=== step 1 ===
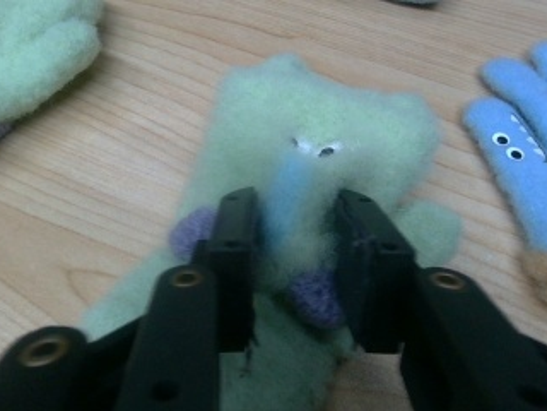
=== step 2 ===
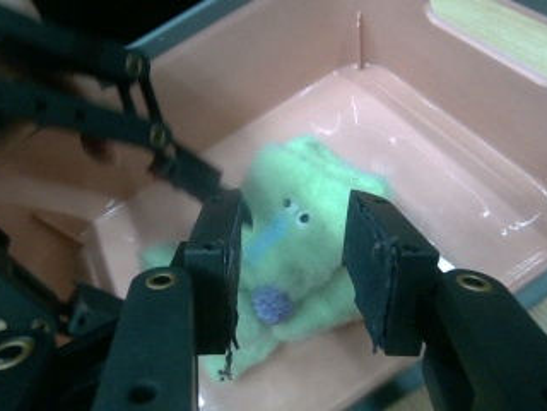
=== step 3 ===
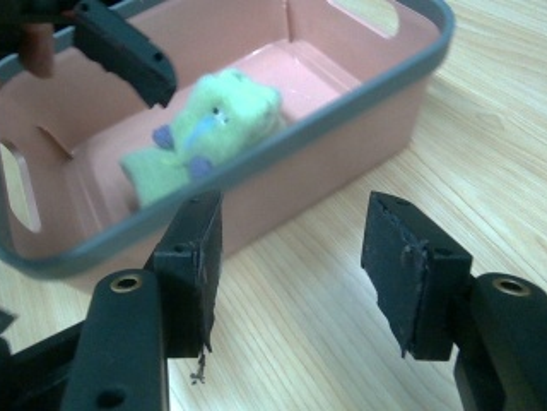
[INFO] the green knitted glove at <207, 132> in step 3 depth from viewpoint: 9.4 inches
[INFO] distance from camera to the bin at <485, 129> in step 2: 8.1 inches
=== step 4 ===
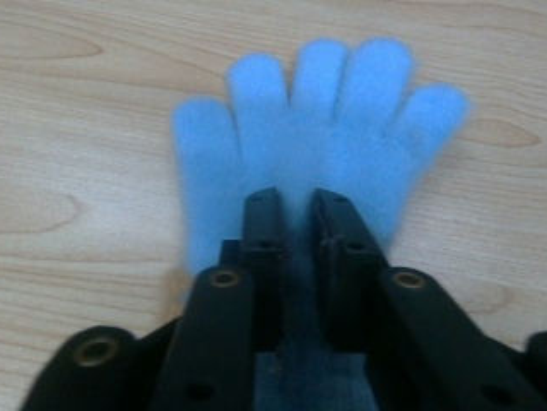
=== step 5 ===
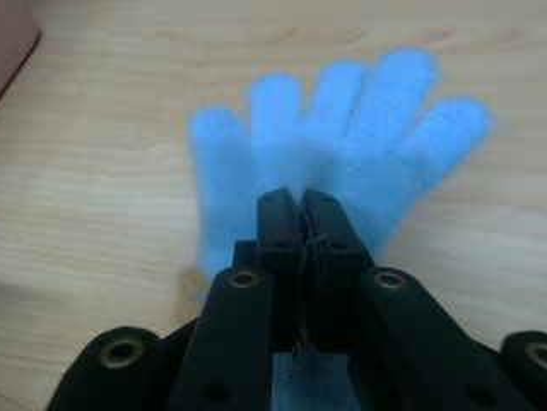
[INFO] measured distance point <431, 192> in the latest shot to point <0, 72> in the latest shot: 11.2 inches
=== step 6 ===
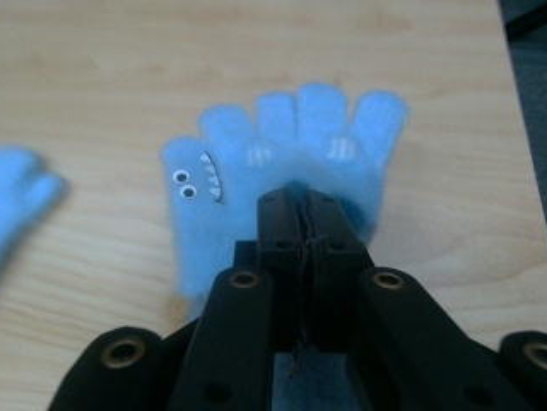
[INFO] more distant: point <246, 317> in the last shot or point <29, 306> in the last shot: point <29, 306> in the last shot
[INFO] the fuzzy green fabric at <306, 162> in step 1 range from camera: 3.6 inches
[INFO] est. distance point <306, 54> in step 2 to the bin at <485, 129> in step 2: 4.5 inches
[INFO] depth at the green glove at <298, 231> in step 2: 6.2 inches
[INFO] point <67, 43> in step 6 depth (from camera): 10.3 inches
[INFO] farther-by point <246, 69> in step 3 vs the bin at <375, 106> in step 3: 5.7 inches
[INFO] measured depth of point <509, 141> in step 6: 8.4 inches
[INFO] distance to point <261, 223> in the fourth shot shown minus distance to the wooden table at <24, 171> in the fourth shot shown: -1.4 inches
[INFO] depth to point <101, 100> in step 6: 9.2 inches
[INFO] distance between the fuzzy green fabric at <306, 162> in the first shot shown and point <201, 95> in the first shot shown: 3.0 inches
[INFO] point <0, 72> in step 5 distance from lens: 9.7 inches
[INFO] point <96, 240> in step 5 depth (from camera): 7.4 inches
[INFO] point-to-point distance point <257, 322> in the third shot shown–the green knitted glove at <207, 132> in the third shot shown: 4.8 inches
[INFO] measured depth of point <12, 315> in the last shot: 6.7 inches
